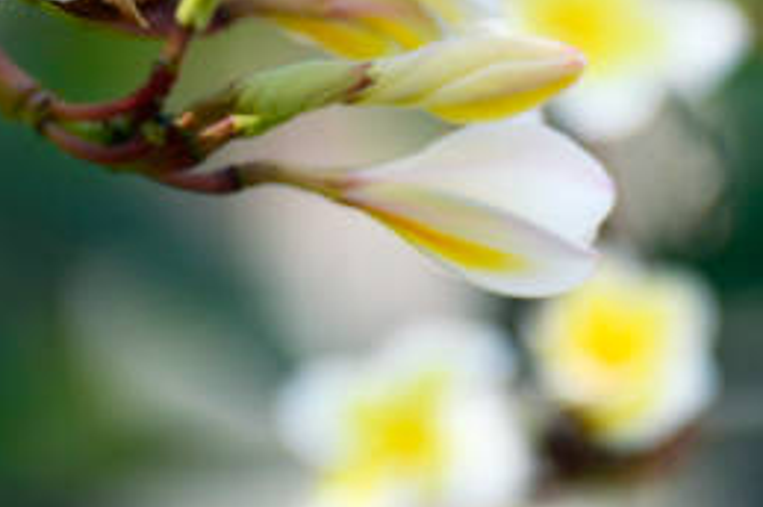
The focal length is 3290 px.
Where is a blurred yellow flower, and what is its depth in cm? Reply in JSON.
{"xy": [628, 352], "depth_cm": 114.4}
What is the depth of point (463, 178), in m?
0.61
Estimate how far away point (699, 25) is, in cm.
106.2
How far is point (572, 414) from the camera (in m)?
1.13
